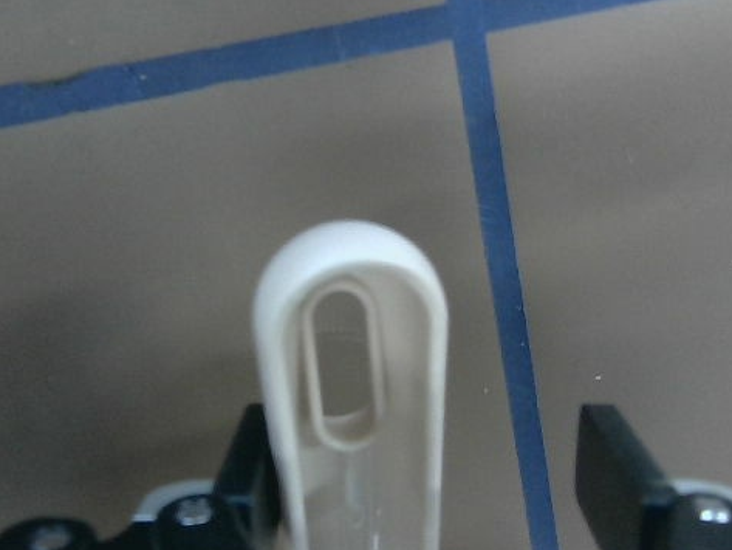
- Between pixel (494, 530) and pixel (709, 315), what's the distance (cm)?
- 9.9 centimeters
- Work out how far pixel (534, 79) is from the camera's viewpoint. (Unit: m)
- 0.204 meters
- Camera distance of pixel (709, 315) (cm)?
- 23.1 centimeters
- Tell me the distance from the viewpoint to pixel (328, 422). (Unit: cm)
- 16.5 centimeters
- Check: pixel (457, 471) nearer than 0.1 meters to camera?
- no
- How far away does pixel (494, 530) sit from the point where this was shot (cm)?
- 23.2 centimeters
